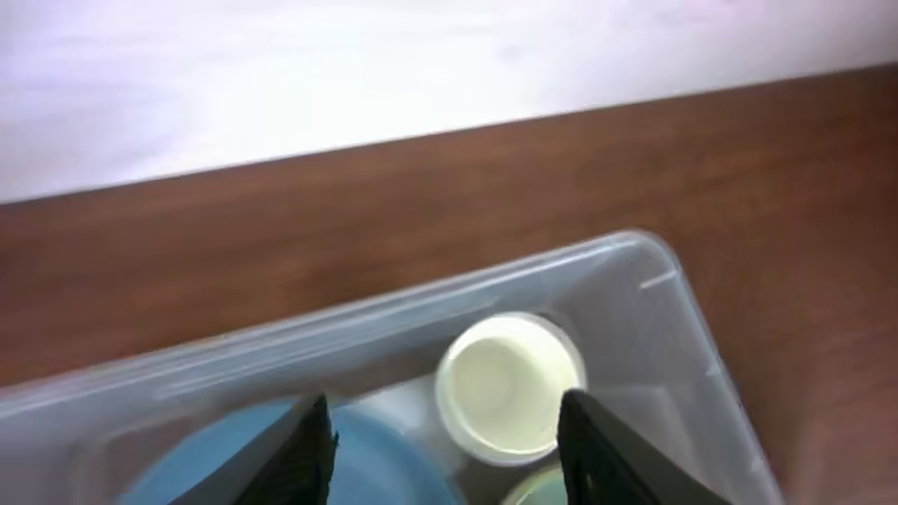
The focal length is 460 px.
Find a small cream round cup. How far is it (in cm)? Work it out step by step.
Location: (508, 386)
Edges: (471, 456), (541, 317)
Apparent size = √((541 − 471)² + (456 − 317)²) = 156 px
True size ≈ 8.2 cm
Distance from the camera = focal length × true size / apparent size = 460 × 8.2 / 156 = 24.2 cm
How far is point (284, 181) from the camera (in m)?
0.383
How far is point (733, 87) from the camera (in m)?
0.501
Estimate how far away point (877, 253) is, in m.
0.461
